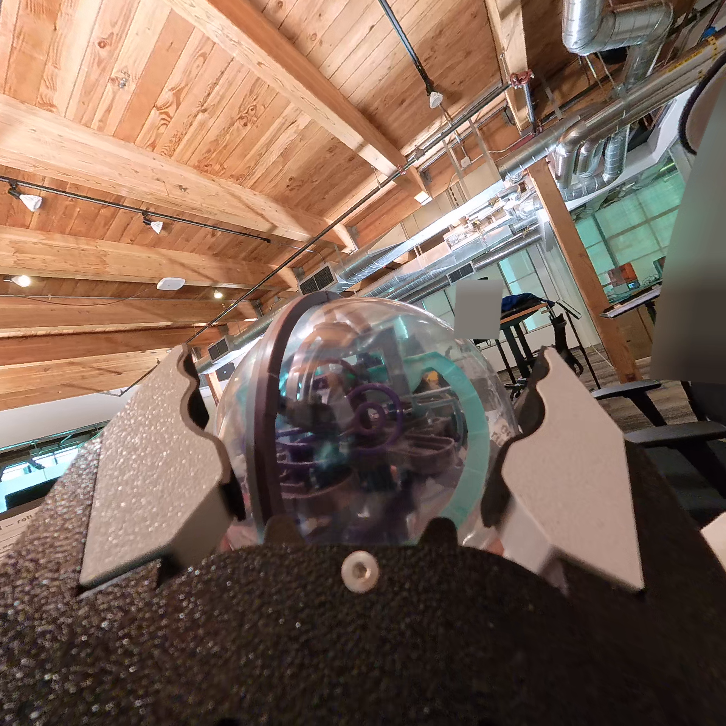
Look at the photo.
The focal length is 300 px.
Determine whether point column 89, row 351 is positioned farther from the camera than point column 53, row 269. Answer yes or no.
Yes.

From the camera's point of view, which is nearer: point column 200, row 247 or point column 353, row 420?
point column 353, row 420

dist point column 89, row 351 to point column 200, row 247? In centimeters, please.
270

I want to know how far point column 613, row 129 is from point column 304, row 423. In centimeters, please.
403

What's the distance to point column 613, row 129 from the camera position? In centimeters, please.
271

Which sits in front relative to the camera, point column 79, row 0 or point column 304, row 423?
point column 304, row 423

